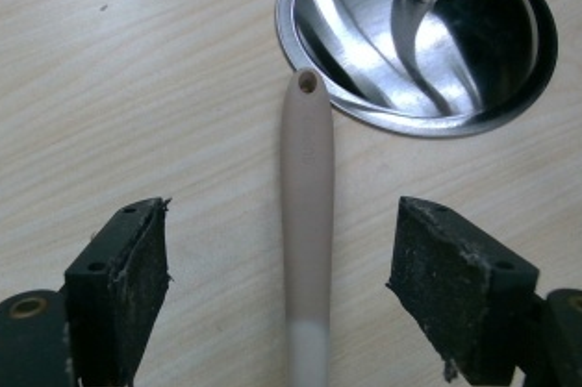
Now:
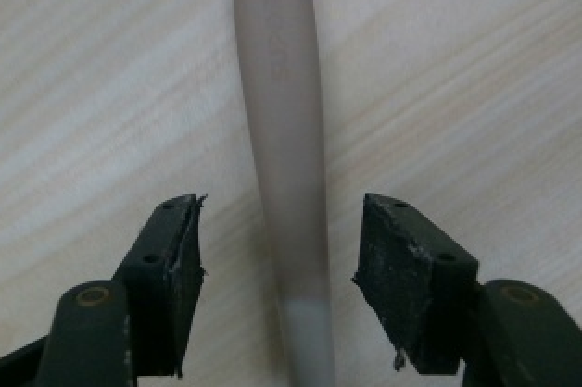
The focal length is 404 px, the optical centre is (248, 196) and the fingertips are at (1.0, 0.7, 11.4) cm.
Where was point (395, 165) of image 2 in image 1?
[387, 244]
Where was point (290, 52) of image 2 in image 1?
[316, 149]
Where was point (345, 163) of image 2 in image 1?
[347, 238]
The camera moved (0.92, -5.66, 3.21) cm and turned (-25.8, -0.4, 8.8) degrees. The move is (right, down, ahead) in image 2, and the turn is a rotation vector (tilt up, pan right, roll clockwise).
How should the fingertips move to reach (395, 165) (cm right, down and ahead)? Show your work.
Same point in image 1: (387, 244)
Lens distortion: small
With the camera's turn undone = (387, 244) rotated by (25.8, 0.4, -8.8) degrees = (390, 33)
Disparity in y = 33 - 165 = -132 px
Pixels from centre = 33 - 196 = -163 px
Depth = (focal length · move down - pixels from centre · move ahead) / disparity = (404 · (-5.66) - (-163) · 3.21) / (-132) = (-2286.64 - (-523.23)) / (-132) = -1763.41 / (-132) = 13.4 cm
Right of the camera = (x - centre x) · depth / focal length = (395 - 248) · 13.4 / 404 = 4.9 cm
Down from the camera = (y - centre y) · depth / focal length = (165 - 196) · 13.4 / 404 = -1.0 cm
From the fingertips = (right, down, depth) - fingertips = (4.9, -1.0, 13.4) - (1.0, 0.7, 11.4) = (3.9, -1.7, 2.0) cm
Between the fingers? no
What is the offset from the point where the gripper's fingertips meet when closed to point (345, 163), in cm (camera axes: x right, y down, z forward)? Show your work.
Same point in image 1: (347, 238)
Lens distortion: small
With the camera's turn undone = (347, 238) rotated by (25.8, 0.4, -8.8) degrees = (348, 33)
Disparity in y = 33 - 163 = -130 px
Pixels from centre = 33 - 196 = -163 px
Depth = (focal length · move down - pixels from centre · move ahead) / disparity = (404 · (-5.66) - (-163) · 3.21) / (-130) = (-2286.64 - (-523.23)) / (-130) = -1763.41 / (-130) = 13.6 cm
Right of the camera = (x - centre x) · depth / focal length = (345 - 248) · 13.6 / 404 = 3.3 cm
Down from the camera = (y - centre y) · depth / focal length = (163 - 196) · 13.6 / 404 = -1.1 cm
From the fingertips = (right, down, depth) - fingertips = (3.3, -1.1, 13.6) - (1.0, 0.7, 11.4) = (2.3, -1.8, 2.2) cm
Between the fingers? no
